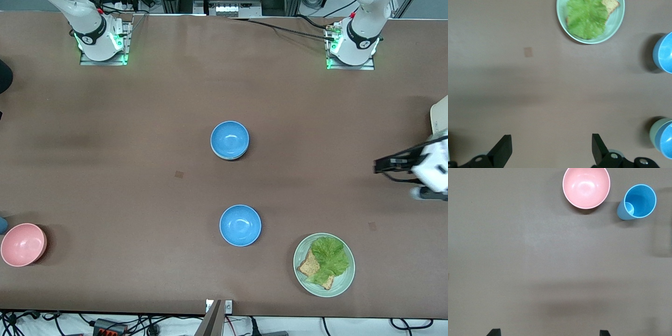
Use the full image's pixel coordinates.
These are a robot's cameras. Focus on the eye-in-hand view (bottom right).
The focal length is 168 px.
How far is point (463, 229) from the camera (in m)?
0.544
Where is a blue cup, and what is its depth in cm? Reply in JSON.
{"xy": [638, 202], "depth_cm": 49.3}
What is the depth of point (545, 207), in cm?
53.2
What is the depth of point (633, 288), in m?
0.561
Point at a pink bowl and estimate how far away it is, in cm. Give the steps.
Location: (586, 186)
Endpoints: (562, 188), (609, 188)
Size in the image = 609 - 562 = 47 px
Actual size ≈ 13.4 cm
Distance = focal length × actual size / size in the image = 168 × 13.4 / 47 = 47.9 cm
